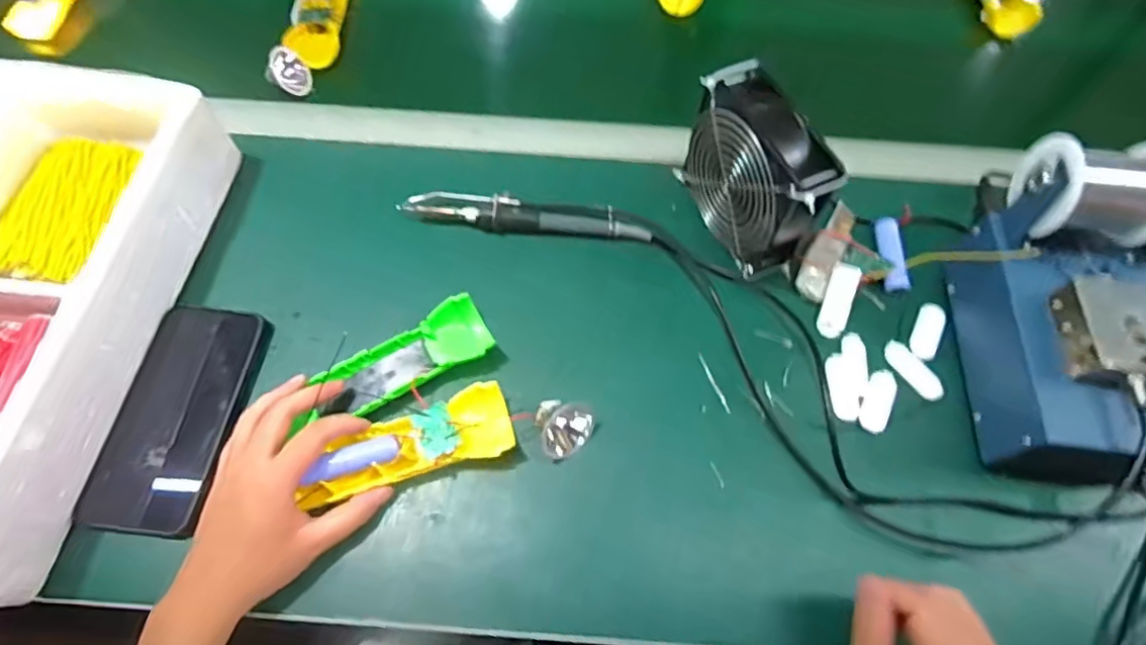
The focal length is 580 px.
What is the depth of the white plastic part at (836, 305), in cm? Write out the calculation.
Edge pixels: (850, 264), (825, 338)
Physical span across the line of sight: about 6.4 cm
Span in pixels = sqrt((850 - 825)^2 + (338 - 264)^2) = 78 px
Depth = focal length * physical span / span in pixels = 580 * 6.4 / 78 = 47.6 cm
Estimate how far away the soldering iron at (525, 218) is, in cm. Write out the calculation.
Edge pixels: (398, 210), (636, 225)
Physical span across the line of sight: about 20.7 cm
Span in pixels = sqrt((636 - 398)^2 + (225 - 210)^2) = 238 px
Depth = focal length * physical span / span in pixels = 580 * 20.7 / 238 = 50.4 cm
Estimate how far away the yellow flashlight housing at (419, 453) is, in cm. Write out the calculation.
Edge pixels: (297, 490), (514, 428)
Physical span across the line of sight: about 15.6 cm
Span in pixels = sqrt((514 - 297)^2 + (490 - 428)^2) = 226 px
Depth = focal length * physical span / span in pixels = 580 * 15.6 / 226 = 40.0 cm
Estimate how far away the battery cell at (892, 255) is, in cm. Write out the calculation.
Edge pixels: (884, 217), (898, 291)
Physical span across the line of sight: about 6.4 cm
Span in pixels = sqrt((898 - 884)^2 + (291 - 217)^2) = 75 px
Depth = focal length * physical span / span in pixels = 580 * 6.4 / 75 = 49.5 cm
